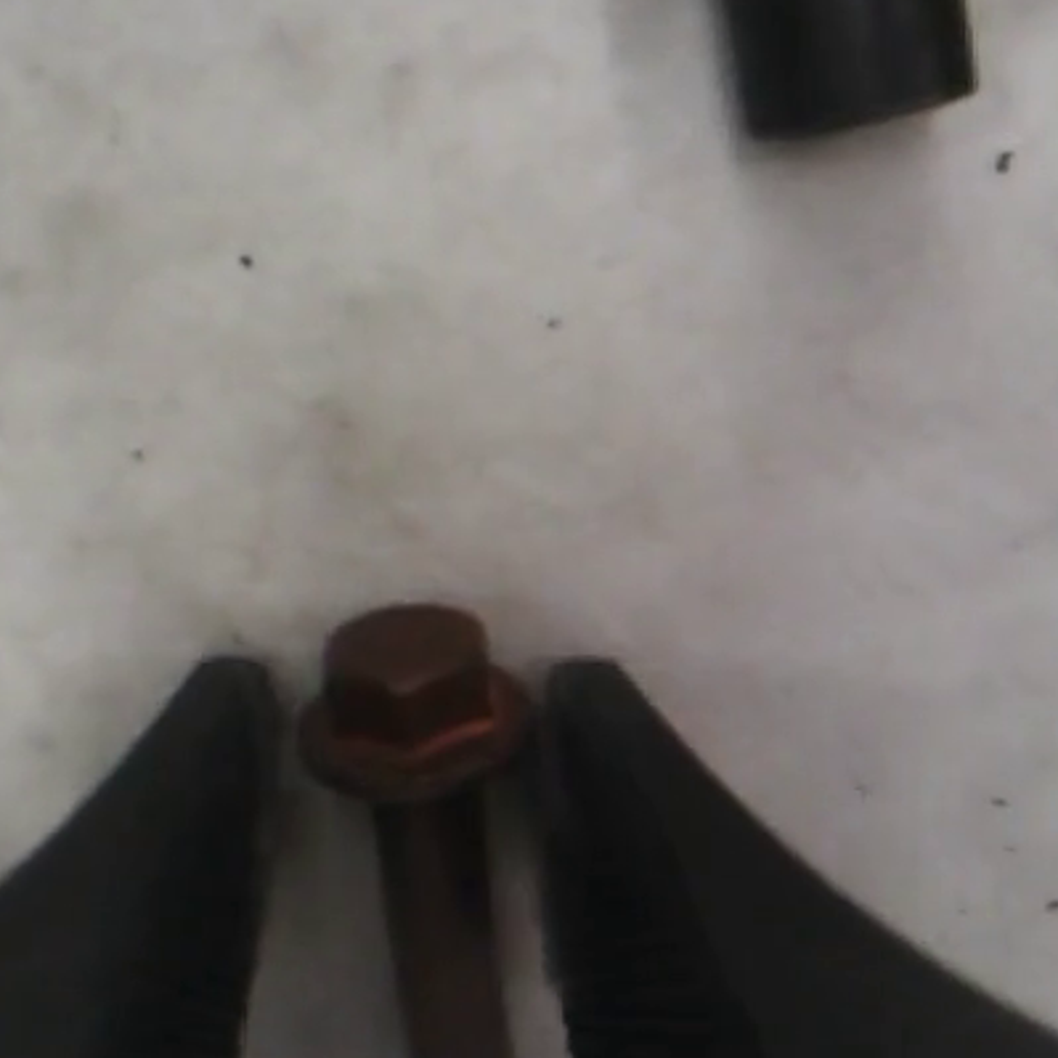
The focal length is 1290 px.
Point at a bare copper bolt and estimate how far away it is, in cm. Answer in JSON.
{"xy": [417, 717], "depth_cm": 10.4}
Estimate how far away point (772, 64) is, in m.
0.100
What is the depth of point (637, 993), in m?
0.084
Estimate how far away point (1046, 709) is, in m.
0.124
